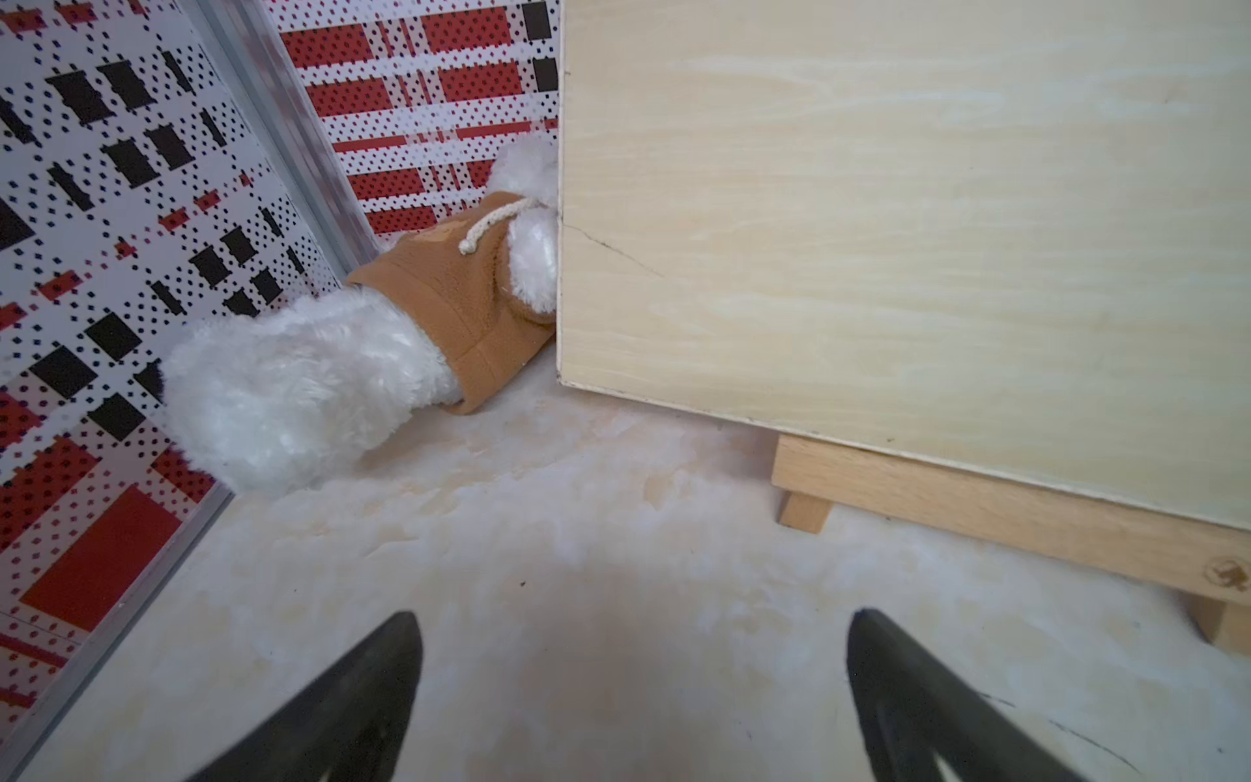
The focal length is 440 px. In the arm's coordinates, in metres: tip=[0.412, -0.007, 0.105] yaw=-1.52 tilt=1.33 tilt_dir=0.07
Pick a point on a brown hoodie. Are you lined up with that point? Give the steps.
Brown hoodie: pixel (453, 291)
Spot straight below the gripper: (656, 753)
Offset right in the image ~ -0.095 m
Offset up in the image ~ 0.166 m
Image right, in the arm's axes = (cos(yaw), sin(yaw)) = (cos(-1.52), sin(-1.52)) = (0.051, -0.999)
Image up, in the arm's axes = (-sin(yaw), cos(yaw)) = (0.999, 0.051)
Move = offset right * image right + offset up * image up = -0.095 * (0.051, -0.999) + 0.166 * (0.999, 0.051) = (0.161, 0.103) m
Goal = tip + move = (0.412, -0.007) + (0.161, 0.103) = (0.573, 0.096) m
Length of the move = sqrt(0.161**2 + 0.103**2) = 0.191 m
Lined up (within 0.02 m)? 0.191 >= 0.02, so no
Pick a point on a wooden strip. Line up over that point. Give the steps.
Wooden strip: pixel (1088, 522)
Spot straight below the gripper: (656, 753)
Offset right in the image ~ 0.146 m
Offset up in the image ~ 0.042 m
Image right, in the arm's axes = (cos(yaw), sin(yaw)) = (cos(-1.52), sin(-1.52)) = (0.051, -0.999)
Image up, in the arm's axes = (-sin(yaw), cos(yaw)) = (0.999, 0.051)
Move = offset right * image right + offset up * image up = 0.146 * (0.051, -0.999) + 0.042 * (0.999, 0.051) = (0.049, -0.144) m
Goal = tip + move = (0.412, -0.007) + (0.049, -0.144) = (0.461, -0.151) m
Length of the move = sqrt(0.049**2 + (-0.144)**2) = 0.152 m
Lined up before the move (within 0.02 m)? 0.152 >= 0.02, so no
